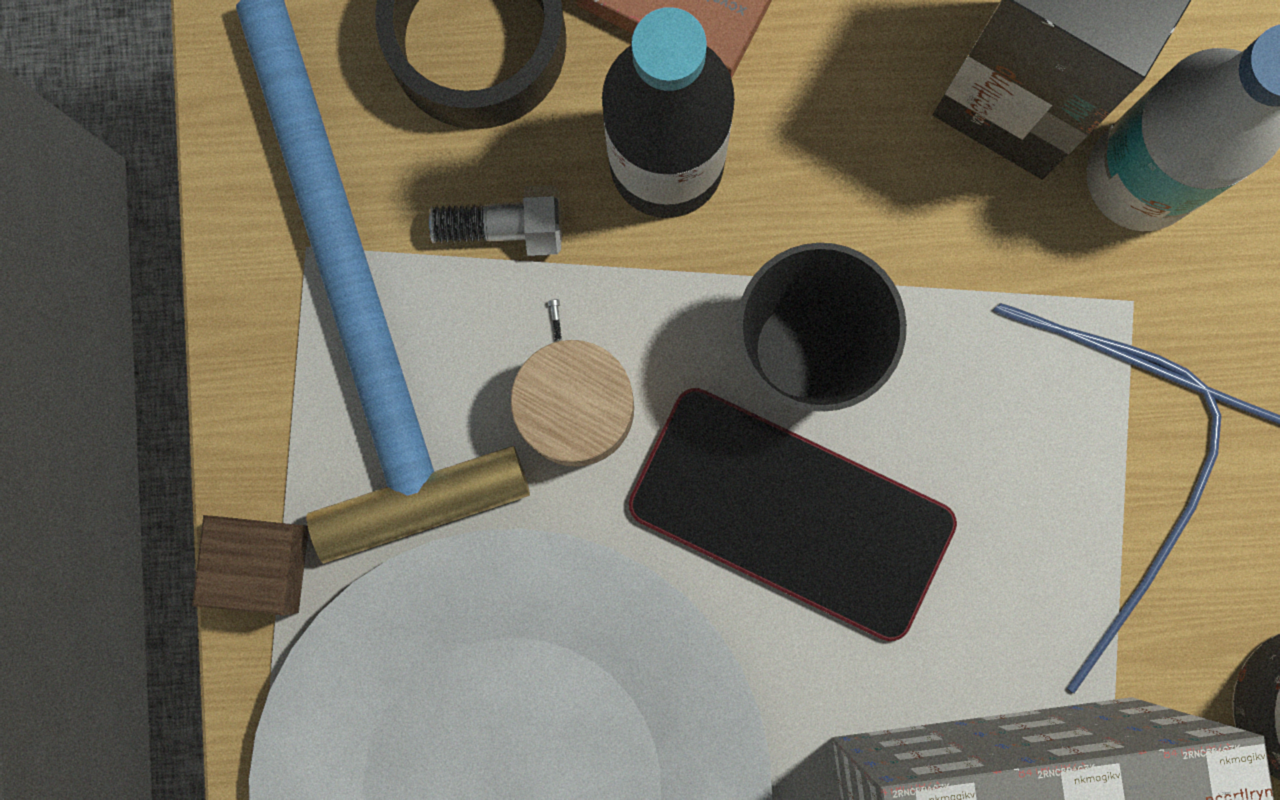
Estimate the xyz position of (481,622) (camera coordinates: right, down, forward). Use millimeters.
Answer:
(-80, 113, 980)

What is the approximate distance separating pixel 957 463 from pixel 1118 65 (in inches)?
10.34

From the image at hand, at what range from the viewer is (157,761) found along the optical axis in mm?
1769

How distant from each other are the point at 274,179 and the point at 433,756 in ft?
1.016

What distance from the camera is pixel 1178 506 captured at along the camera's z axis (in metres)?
0.989

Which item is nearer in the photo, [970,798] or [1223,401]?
[970,798]

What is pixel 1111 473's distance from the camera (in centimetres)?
98.9

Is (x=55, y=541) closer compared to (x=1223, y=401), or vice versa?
(x=1223, y=401)

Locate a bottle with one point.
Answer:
[667, 116]

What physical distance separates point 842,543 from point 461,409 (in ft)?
0.679

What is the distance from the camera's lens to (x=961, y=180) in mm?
1004

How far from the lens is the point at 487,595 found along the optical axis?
3.206 feet

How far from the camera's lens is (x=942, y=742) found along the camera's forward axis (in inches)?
35.07

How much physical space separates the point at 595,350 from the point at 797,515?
0.136 metres

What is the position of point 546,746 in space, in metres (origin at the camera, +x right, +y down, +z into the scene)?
(-0.047, 0.175, 0.977)

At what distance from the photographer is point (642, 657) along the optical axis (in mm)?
975

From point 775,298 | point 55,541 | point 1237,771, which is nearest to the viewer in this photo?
point 1237,771

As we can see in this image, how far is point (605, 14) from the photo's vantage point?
3.286ft
